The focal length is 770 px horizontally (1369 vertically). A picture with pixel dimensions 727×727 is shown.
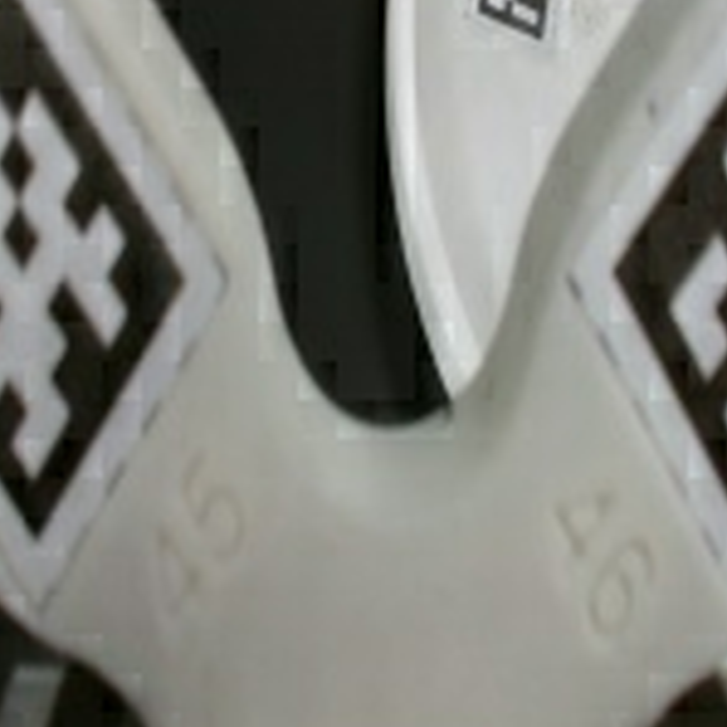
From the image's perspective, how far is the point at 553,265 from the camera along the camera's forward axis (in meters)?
0.066

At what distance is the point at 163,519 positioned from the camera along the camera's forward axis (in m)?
0.070

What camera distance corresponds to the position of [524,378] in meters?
0.068

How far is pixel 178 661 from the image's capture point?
0.240 ft

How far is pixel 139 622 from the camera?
72mm

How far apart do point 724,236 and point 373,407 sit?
154mm

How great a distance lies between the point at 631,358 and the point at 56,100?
4.9 centimetres

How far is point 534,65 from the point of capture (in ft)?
0.746

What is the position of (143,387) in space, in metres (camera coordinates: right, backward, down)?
(-0.019, -0.067, 0.001)

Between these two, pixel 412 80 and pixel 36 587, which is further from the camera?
pixel 412 80

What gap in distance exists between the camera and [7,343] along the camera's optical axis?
0.065 meters

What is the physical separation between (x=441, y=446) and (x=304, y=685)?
0.060ft

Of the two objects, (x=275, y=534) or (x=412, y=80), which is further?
(x=412, y=80)

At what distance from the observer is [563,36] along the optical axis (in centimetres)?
22.9

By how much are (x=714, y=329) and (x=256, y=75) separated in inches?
7.14

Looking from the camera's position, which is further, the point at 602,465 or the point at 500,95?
the point at 500,95

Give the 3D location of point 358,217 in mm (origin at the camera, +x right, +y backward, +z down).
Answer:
(-1, -224, -24)

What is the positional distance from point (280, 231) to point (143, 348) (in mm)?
159

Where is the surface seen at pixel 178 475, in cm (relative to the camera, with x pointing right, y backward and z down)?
(-1.7, -6.9, 0.6)

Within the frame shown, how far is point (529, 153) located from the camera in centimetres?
22.3
